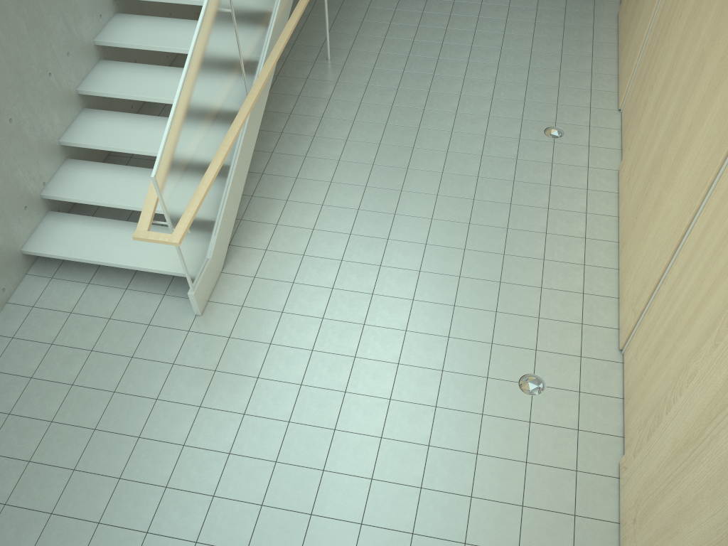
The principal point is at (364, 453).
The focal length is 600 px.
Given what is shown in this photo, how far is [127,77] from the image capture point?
17.1ft

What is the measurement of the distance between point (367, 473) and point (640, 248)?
256cm

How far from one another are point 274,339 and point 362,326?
671 millimetres

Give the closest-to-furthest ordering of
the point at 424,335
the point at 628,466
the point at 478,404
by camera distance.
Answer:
1. the point at 628,466
2. the point at 478,404
3. the point at 424,335

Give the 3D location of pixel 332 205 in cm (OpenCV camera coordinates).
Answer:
(-28, -218, 530)

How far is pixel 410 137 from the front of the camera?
5.78m

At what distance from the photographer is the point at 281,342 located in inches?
178

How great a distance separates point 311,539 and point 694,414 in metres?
2.19

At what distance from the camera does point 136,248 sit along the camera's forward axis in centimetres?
480

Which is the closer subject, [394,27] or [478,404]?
[478,404]

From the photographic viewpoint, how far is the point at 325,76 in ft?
20.8

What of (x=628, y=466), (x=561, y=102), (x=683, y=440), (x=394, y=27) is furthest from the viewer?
(x=394, y=27)

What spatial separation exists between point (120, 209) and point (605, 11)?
19.6ft

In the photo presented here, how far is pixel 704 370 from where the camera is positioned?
287 centimetres

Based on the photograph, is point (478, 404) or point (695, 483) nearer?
point (695, 483)

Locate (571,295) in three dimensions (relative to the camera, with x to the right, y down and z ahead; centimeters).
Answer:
(162, -124, 471)

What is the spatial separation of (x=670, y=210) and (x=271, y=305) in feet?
9.24

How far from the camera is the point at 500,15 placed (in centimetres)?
695

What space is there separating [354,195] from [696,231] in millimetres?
2974

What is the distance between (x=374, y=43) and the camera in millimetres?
6669

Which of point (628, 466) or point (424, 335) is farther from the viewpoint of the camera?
point (424, 335)

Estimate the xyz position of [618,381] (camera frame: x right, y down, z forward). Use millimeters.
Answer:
(1807, -513, 4282)

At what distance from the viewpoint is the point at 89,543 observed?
12.2 ft
